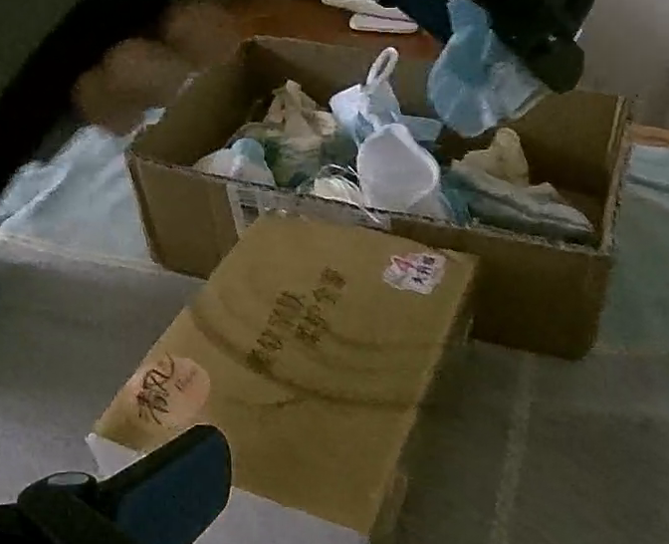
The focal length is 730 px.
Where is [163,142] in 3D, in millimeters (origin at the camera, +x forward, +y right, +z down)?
(360, -86, -63)

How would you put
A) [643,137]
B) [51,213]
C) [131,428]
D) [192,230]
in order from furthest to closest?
[643,137] > [51,213] > [192,230] > [131,428]

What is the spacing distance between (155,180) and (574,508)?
8.97 inches

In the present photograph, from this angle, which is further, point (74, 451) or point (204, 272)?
point (204, 272)

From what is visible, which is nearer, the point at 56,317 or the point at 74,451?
the point at 74,451

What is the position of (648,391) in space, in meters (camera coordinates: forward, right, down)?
(0.292, 0.131, 0.051)

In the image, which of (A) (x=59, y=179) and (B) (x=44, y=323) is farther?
(A) (x=59, y=179)

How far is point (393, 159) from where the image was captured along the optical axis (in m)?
0.315

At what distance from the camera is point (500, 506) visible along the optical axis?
259 millimetres

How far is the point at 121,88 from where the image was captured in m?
0.157

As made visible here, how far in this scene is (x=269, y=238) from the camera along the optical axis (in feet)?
0.968

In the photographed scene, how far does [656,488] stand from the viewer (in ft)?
0.833

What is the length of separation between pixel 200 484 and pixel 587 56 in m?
0.977

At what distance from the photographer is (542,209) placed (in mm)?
334

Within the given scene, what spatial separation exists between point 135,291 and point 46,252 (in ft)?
0.235

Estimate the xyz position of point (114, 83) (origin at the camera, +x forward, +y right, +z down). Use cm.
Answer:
(15.6, -5.0, -4.1)

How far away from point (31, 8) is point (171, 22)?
0.034 meters

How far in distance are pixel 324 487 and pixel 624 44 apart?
0.909 m

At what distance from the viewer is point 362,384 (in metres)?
0.233

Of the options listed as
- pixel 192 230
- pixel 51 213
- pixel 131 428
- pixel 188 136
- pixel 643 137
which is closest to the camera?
pixel 131 428

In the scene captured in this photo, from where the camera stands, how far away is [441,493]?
0.266 metres

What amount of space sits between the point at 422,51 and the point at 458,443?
0.536 m

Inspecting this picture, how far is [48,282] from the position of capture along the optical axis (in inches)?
14.77
